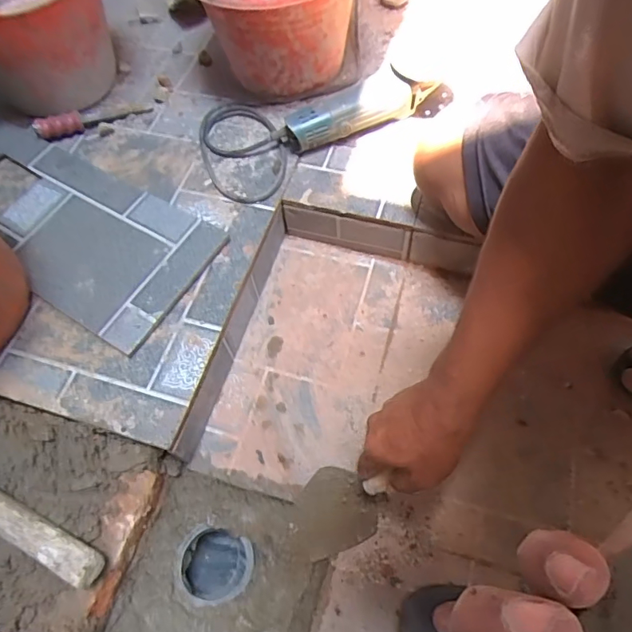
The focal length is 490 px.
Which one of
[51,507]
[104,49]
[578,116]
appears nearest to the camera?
[578,116]

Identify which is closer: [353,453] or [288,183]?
[353,453]

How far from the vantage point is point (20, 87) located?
30.29 inches

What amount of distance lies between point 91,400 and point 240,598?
288 millimetres

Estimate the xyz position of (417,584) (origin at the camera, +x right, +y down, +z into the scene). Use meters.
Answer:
(0.113, 0.298, 0.540)

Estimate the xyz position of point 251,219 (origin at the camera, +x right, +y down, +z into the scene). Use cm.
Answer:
(-9.0, -13.5, 68.5)

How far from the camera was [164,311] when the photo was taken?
0.624 metres

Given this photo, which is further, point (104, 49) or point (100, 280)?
point (104, 49)

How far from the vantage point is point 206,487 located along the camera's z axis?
60.7 cm

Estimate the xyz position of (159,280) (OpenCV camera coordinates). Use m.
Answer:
(-0.203, -0.046, 0.635)

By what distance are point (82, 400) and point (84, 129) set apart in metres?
0.466

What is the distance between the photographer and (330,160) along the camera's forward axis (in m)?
0.730

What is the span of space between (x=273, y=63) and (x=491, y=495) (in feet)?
2.179

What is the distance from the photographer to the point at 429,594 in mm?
515

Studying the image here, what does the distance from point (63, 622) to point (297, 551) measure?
25.2cm

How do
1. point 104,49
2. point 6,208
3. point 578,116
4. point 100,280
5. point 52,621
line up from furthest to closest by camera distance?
point 104,49
point 6,208
point 100,280
point 52,621
point 578,116

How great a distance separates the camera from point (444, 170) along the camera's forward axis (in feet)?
1.863

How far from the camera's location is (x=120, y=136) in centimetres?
79.1

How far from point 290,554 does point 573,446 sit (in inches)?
14.45

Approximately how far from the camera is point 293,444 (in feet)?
2.040

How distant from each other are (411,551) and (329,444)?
6.05 inches

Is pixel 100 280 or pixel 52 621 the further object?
pixel 100 280

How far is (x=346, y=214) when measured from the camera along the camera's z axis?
0.687 m
